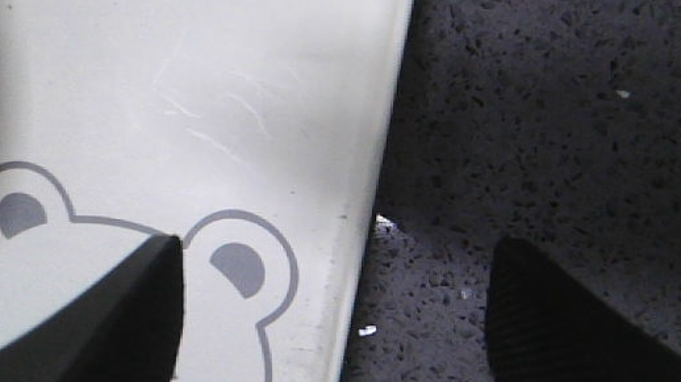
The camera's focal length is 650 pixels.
to reach the tray at pixel (224, 25) the gripper should move how much each direction in its frame
a. right: 3 centimeters, down: 3 centimeters, forward: 7 centimeters
b. left: 3 centimeters, up: 3 centimeters, forward: 7 centimeters
c. left: 3 centimeters, down: 3 centimeters, forward: 7 centimeters
d. right: 3 centimeters, up: 3 centimeters, forward: 7 centimeters

b. left: 3 centimeters, up: 3 centimeters, forward: 7 centimeters

